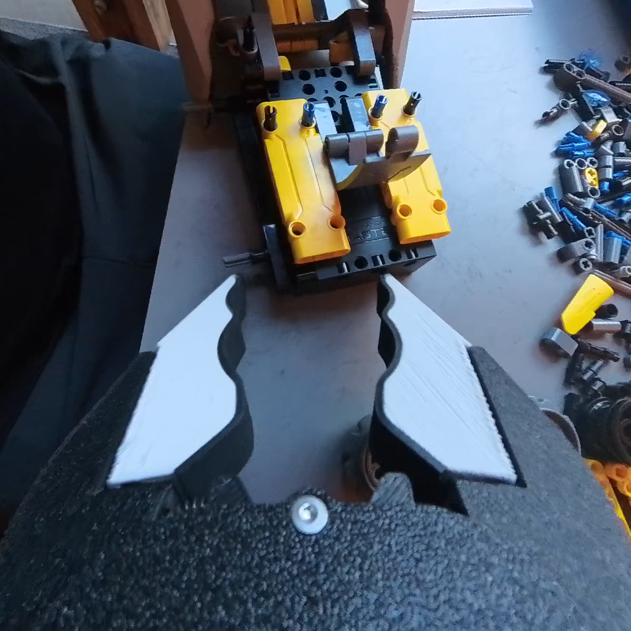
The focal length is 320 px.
Estimate the real-world distance between the spot at pixel (494, 122) and the spot at pixel (127, 223). Report lengths in cm.
25.8
Camera-to-spot at pixel (623, 62) range? Report lengths in cm.
21.4
How far into the scene is the spot at pixel (127, 223), counting from the camera? Report lengths in cm.
23.8
How far is the spot at pixel (623, 62) to the spot at pixel (79, 71)? Report lengths in cm.
40.0
Find the depth of the spot at pixel (373, 281). Report lengths in cm.
16.0
